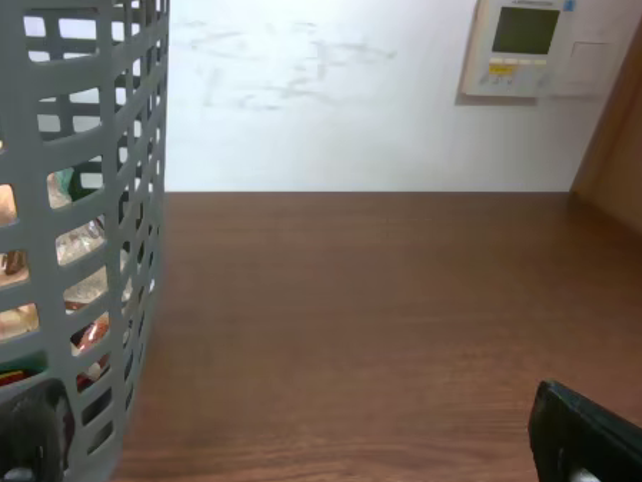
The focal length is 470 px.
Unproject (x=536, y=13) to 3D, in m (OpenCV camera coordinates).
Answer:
(0.266, -0.281, 0.575)

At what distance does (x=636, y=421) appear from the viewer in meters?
0.34

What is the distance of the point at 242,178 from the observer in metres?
0.61

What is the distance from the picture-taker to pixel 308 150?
615 mm

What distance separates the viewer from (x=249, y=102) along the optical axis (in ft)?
1.86

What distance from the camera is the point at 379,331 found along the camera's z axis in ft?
1.29

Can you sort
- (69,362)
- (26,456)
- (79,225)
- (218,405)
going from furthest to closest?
1. (218,405)
2. (69,362)
3. (79,225)
4. (26,456)

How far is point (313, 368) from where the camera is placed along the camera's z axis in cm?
34.7

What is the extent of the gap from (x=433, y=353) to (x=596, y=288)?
229 millimetres

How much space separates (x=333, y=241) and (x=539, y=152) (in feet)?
1.21

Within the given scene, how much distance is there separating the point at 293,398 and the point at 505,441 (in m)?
0.14

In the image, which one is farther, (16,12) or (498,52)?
(498,52)

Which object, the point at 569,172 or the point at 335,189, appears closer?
the point at 335,189

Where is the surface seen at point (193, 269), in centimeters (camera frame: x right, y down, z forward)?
(-12.4, 2.8, 44.7)

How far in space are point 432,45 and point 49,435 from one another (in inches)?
23.57

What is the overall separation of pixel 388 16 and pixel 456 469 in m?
0.49

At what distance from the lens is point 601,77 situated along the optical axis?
0.64 meters

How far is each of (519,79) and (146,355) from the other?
0.56 meters

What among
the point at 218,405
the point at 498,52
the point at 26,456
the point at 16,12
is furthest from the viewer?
the point at 498,52

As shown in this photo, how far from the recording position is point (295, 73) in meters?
0.56

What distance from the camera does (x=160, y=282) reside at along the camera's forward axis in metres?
0.41

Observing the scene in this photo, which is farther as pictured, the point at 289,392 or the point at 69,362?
the point at 289,392

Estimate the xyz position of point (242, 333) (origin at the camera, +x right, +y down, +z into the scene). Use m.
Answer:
(-0.064, 0.075, 0.372)
